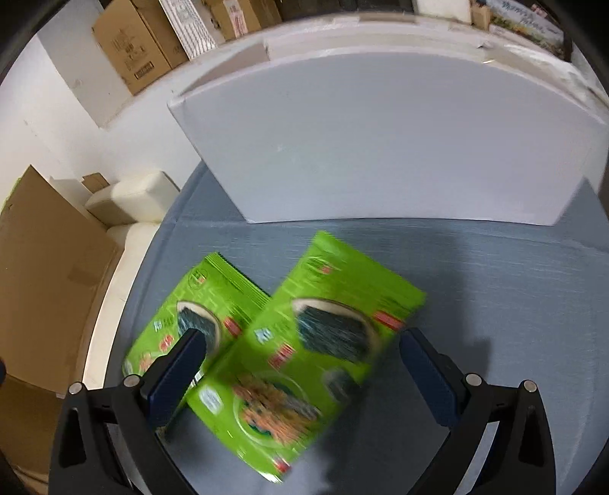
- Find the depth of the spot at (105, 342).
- 18.8 inches.
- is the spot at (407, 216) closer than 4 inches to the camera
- No.
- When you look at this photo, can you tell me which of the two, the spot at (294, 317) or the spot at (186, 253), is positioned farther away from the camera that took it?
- The spot at (186, 253).
